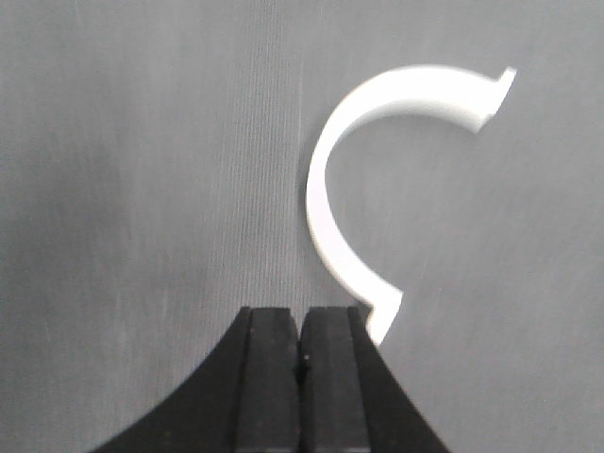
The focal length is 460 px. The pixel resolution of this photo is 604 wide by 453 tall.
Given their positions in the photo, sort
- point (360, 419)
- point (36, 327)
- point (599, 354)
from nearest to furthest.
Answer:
point (360, 419) < point (36, 327) < point (599, 354)

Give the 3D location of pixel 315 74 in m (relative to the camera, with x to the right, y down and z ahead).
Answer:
(0.017, -0.089, 0.314)

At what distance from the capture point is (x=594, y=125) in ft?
1.079

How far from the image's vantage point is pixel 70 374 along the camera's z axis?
0.823ft

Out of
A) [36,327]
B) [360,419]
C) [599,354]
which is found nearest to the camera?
[360,419]

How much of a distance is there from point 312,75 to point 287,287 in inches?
5.61

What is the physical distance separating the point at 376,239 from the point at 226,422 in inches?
9.02

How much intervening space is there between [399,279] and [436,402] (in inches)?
2.83

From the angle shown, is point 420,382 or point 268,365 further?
point 420,382

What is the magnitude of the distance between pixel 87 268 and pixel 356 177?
0.555 feet

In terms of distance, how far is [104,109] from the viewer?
28.9cm

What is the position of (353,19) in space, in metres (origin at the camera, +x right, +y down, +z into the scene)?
(0.044, -0.131, 0.328)

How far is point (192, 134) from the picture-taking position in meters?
0.292

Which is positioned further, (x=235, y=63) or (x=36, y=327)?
(x=235, y=63)

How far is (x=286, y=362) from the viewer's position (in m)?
0.089

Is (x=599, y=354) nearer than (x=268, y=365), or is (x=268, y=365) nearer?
(x=268, y=365)

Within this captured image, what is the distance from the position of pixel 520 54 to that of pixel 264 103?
0.189m

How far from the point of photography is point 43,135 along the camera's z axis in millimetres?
281

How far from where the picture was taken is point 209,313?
266 millimetres

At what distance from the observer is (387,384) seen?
0.080 m

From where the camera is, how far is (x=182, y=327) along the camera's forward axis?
26.3 centimetres

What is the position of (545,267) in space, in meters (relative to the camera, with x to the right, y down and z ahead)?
(0.162, 0.039, 0.299)
